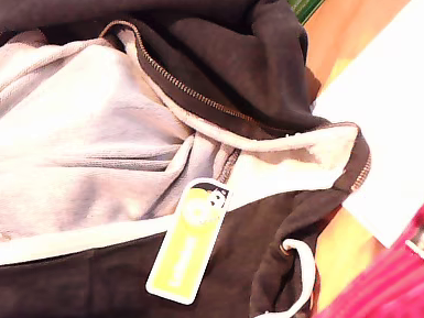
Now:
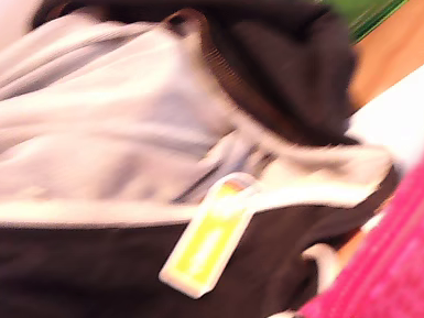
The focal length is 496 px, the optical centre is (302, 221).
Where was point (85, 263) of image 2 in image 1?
[62, 295]
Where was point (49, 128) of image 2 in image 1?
[1, 165]
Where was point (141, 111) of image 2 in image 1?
[91, 132]
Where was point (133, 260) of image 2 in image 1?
[112, 283]
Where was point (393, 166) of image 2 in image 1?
[363, 140]
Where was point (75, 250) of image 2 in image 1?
[49, 284]
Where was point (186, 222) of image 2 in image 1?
[163, 234]
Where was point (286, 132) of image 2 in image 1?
[246, 125]
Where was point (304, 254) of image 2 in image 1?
[285, 245]
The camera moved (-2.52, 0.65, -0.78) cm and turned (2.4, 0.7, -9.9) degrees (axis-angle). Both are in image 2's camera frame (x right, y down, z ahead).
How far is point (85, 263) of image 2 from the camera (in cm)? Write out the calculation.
Match in image 1: (62, 295)
Lens distortion: small
With the camera's turn undone = (62, 295) rotated by (-2.4, -0.7, 9.9) degrees = (42, 273)
Disparity in x = 42 - 85 = -43 px
Pixels from centre = 42 - 302 = -260 px
Depth = (focal length · move right - pixels from centre · move ahead) / disparity = (496 · (-2.52) - (-260) · (-0.78)) / (-43) = (-1249.92 - 202.8) / (-43) = -1452.72 / (-43) = 33.8 cm
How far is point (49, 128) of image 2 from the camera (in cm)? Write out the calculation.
Match in image 1: (1, 165)
Lens distortion: small
With the camera's turn undone = (1, 165) rotated by (-2.4, -0.7, 9.9) degrees = (7, 134)
Disparity in x = 7 - 49 = -42 px
Pixels from centre = 7 - 302 = -295 px
Depth = (focal length · move right - pixels from centre · move ahead) / disparity = (496 · (-2.52) - (-295) · (-0.78)) / (-42) = (-1249.92 - 230.1) / (-42) = -1480.02 / (-42) = 35.2 cm
